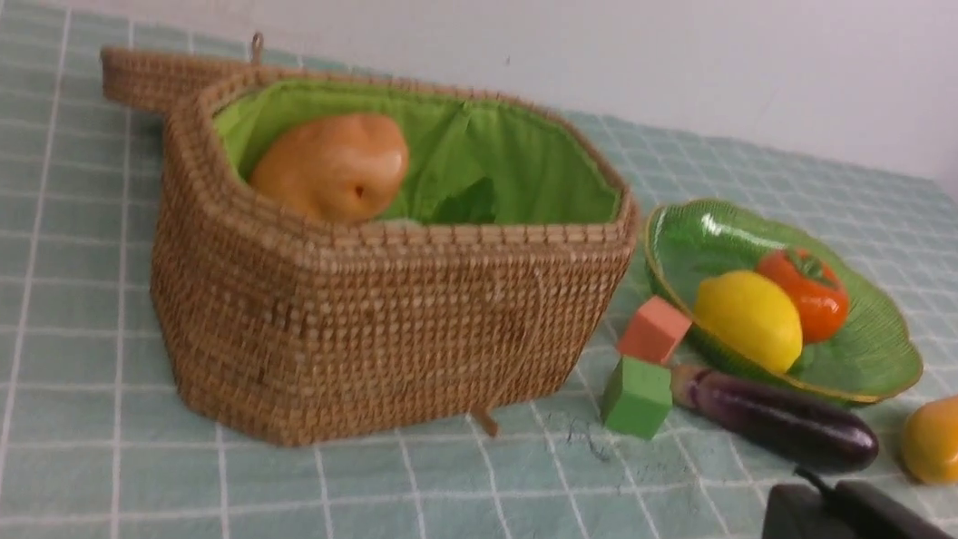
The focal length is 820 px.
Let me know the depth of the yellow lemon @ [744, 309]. 0.593 m.
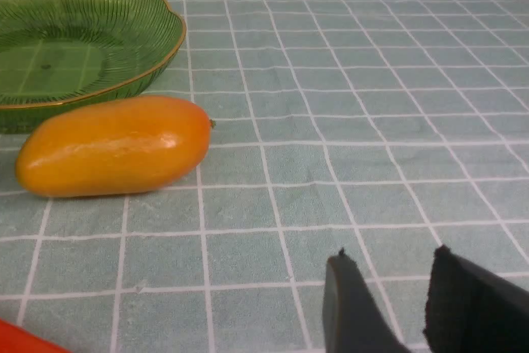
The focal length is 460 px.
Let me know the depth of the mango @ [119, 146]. 0.263 m.
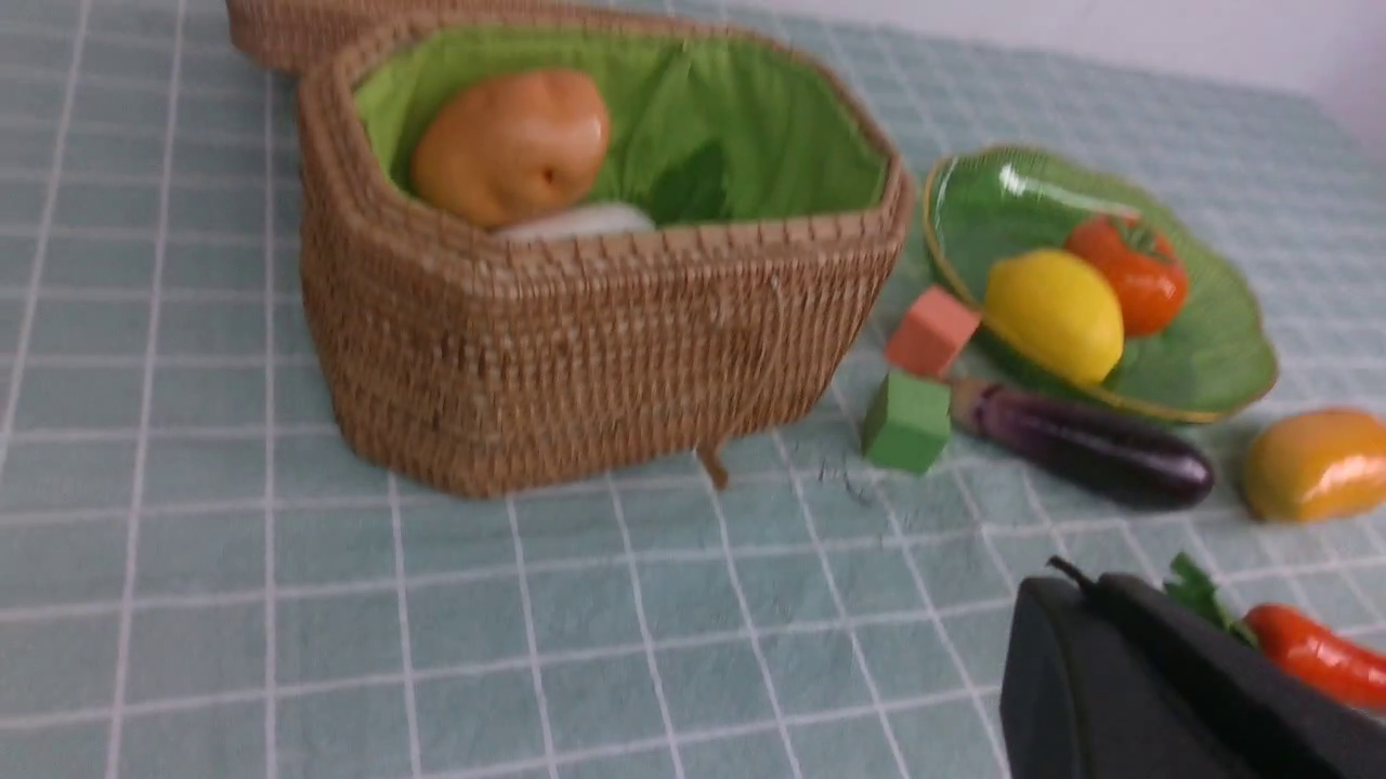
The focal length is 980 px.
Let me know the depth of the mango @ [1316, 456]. 0.548 m.
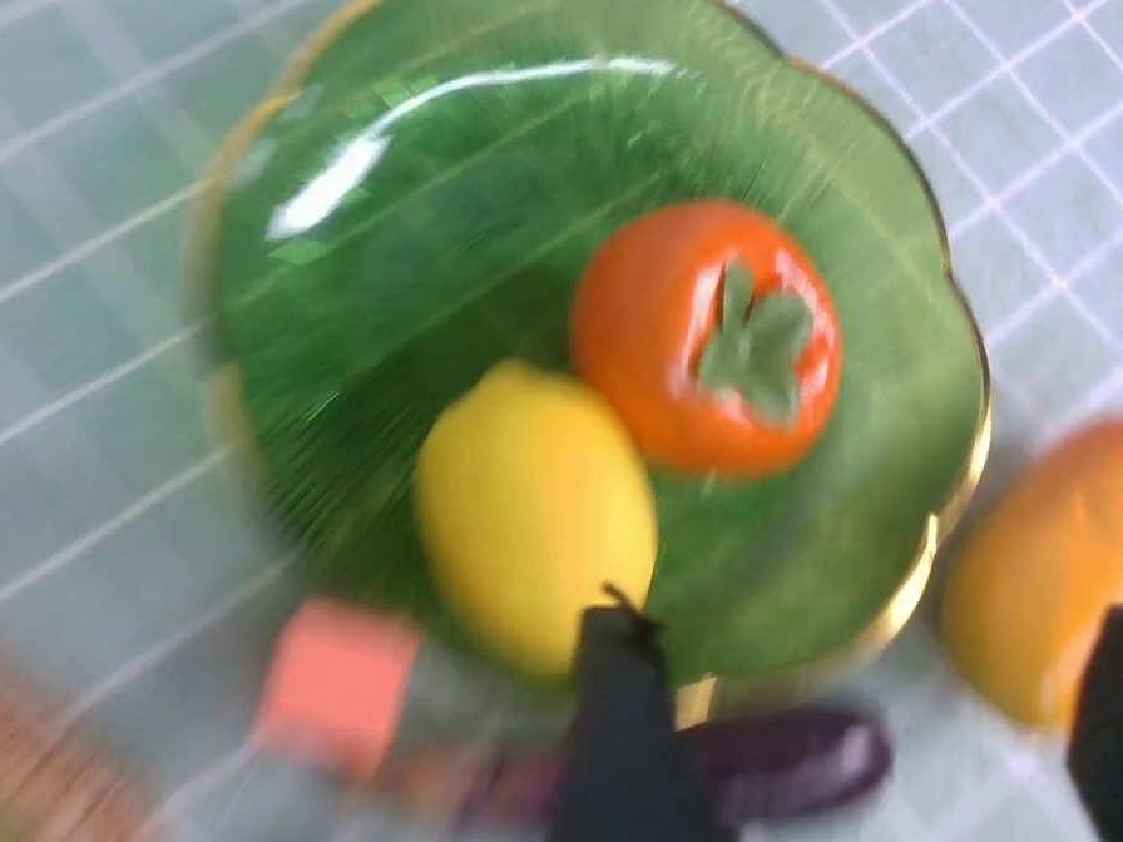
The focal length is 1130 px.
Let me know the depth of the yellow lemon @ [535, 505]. 0.300 m.
